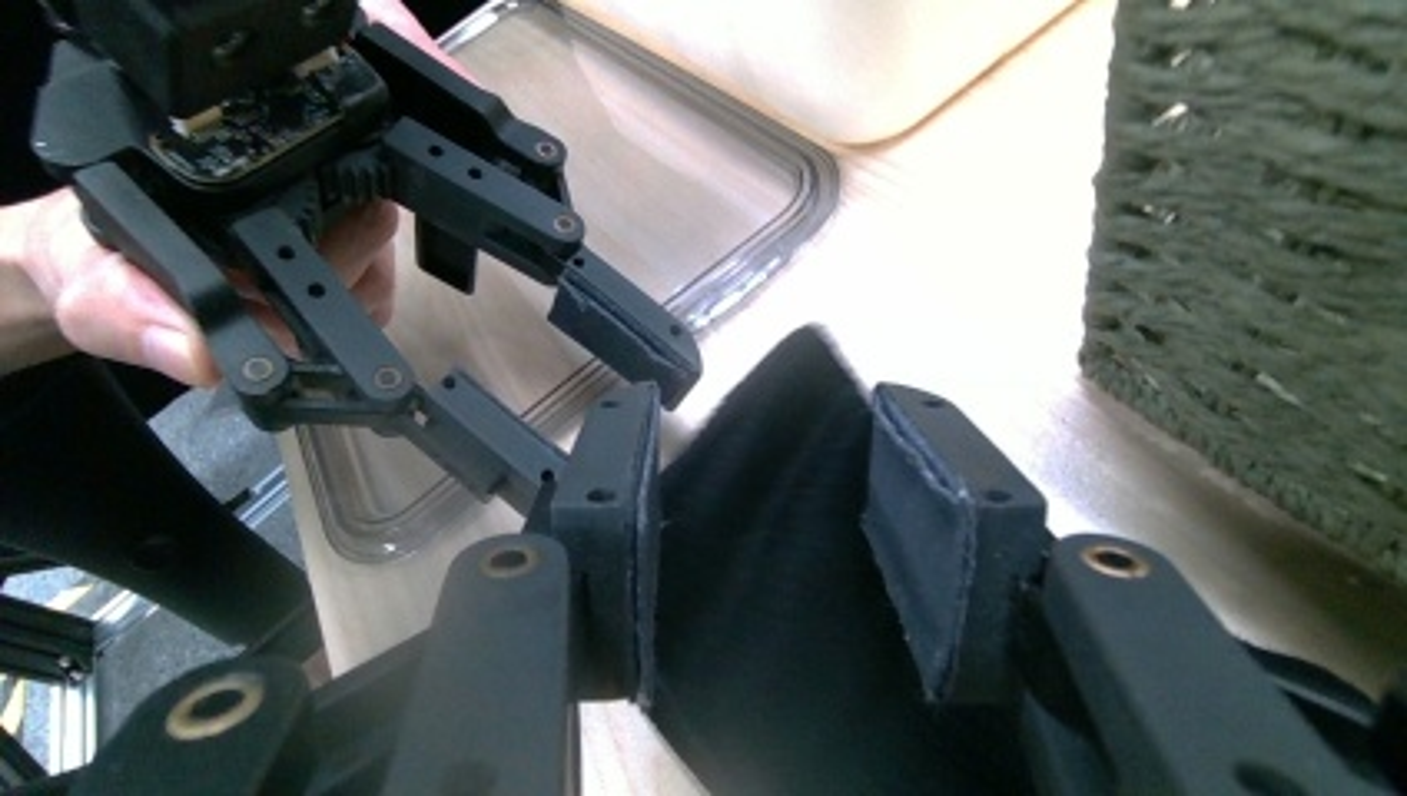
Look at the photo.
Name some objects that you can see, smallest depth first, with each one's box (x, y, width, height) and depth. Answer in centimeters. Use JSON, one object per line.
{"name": "green woven basket", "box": [1082, 0, 325, 580], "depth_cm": 11.4}
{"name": "beige plastic container", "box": [564, 0, 508, 143], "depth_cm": 21.2}

